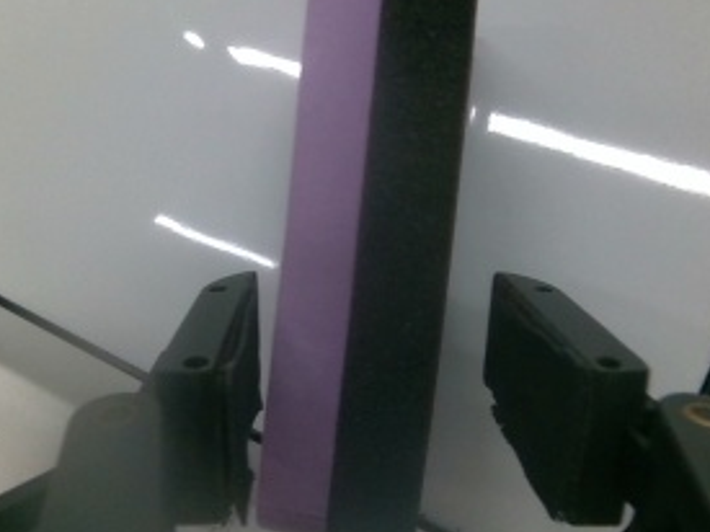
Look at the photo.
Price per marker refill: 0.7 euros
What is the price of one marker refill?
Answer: 0.7 euros
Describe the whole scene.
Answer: A long block with a purple side and a black side sits between two dark gripper fingers. Behind it is a glossy, pale surface with bright streaks of reflected light. A thin dark line crosses the lower left.
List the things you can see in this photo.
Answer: A purple and black block, two dark gripper fingers, a shiny pale surface with light reflections, and a thin dark line.
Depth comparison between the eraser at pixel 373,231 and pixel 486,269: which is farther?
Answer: pixel 486,269
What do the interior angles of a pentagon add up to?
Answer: The interior angles of a pentagon add up to 540 degrees.
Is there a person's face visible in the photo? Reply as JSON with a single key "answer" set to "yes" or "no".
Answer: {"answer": "no"}
